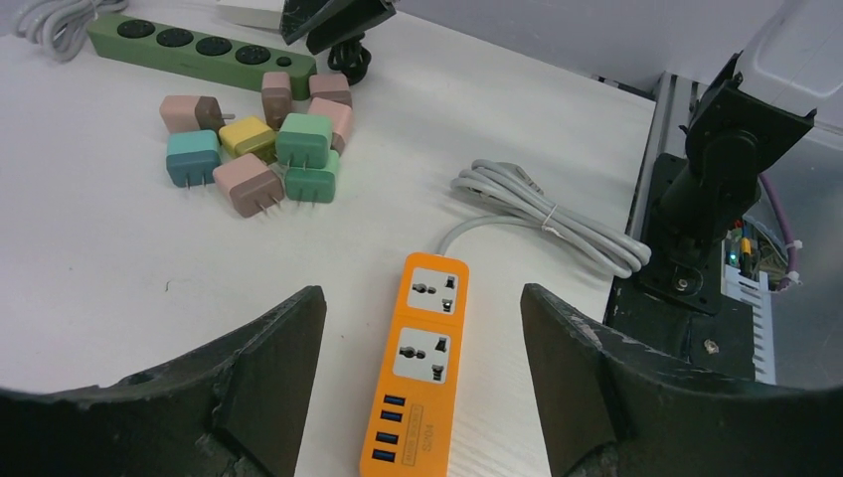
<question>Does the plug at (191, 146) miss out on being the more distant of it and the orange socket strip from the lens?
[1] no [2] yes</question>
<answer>1</answer>
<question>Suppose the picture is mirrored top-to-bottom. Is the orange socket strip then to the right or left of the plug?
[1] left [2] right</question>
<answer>2</answer>
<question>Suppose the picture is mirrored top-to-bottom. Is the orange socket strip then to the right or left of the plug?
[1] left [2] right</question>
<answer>2</answer>
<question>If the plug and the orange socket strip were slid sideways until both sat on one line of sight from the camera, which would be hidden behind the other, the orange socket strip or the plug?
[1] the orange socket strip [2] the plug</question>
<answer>2</answer>
